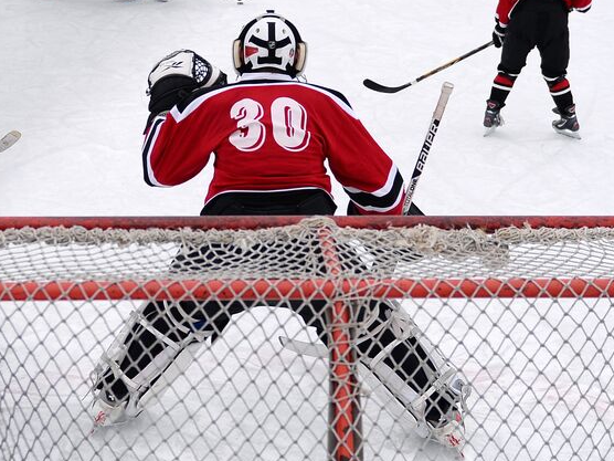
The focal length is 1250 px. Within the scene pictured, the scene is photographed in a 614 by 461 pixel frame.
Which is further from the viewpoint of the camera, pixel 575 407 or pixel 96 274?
pixel 575 407

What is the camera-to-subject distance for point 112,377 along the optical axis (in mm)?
3367

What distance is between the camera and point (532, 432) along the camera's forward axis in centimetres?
357

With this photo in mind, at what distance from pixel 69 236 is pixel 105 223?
0.11 m

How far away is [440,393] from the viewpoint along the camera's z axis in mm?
3265

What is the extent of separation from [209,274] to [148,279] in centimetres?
14

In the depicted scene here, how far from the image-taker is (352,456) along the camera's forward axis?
94.3 inches

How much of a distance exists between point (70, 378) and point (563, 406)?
145 centimetres

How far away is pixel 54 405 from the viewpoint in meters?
3.65

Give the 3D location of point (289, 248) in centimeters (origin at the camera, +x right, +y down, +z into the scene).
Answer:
(-3, 3, 251)

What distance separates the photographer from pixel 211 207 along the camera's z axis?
3.17m

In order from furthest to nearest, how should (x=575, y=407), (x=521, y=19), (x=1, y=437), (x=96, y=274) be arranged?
1. (x=521, y=19)
2. (x=575, y=407)
3. (x=1, y=437)
4. (x=96, y=274)

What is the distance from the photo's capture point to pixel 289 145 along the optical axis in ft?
10.2

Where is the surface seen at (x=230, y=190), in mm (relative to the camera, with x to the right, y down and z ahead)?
(-194, -101, 3148)

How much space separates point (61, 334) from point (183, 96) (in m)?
1.18

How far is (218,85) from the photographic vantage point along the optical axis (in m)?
3.25

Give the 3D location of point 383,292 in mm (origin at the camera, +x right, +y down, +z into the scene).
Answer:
(136, 110, 2246)

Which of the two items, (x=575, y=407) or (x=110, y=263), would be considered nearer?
(x=110, y=263)

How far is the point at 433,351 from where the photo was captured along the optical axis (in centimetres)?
321

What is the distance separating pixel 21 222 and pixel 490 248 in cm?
96

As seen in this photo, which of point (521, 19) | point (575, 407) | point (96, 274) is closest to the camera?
point (96, 274)

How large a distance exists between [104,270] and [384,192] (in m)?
1.04

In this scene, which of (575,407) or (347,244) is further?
(575,407)
